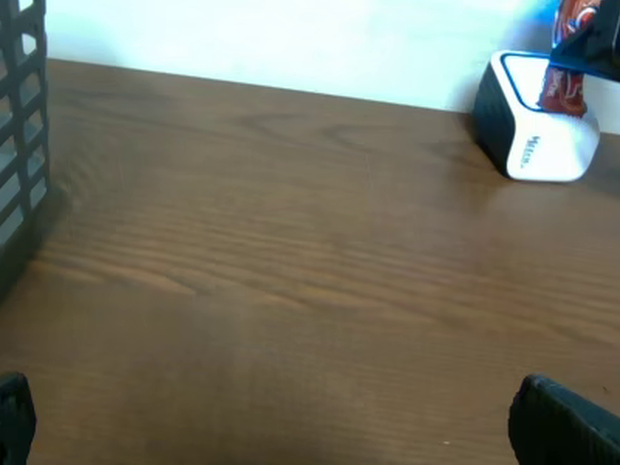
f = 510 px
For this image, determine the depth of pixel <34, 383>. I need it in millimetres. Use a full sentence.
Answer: From the lens, pixel <34, 383> is about 252 mm away.
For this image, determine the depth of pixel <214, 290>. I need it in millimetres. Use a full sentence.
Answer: From the lens, pixel <214, 290> is about 327 mm away.
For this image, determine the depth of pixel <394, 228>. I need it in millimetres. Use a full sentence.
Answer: From the lens, pixel <394, 228> is about 413 mm away.
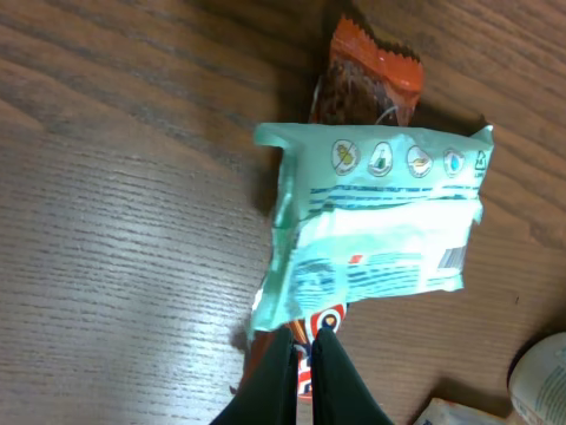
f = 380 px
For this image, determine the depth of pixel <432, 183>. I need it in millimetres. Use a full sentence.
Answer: From the lens, pixel <432, 183> is about 147 mm away.
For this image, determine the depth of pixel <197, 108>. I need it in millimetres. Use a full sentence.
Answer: From the lens, pixel <197, 108> is about 160 mm away.
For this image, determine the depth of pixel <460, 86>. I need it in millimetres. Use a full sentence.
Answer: From the lens, pixel <460, 86> is about 175 mm away.
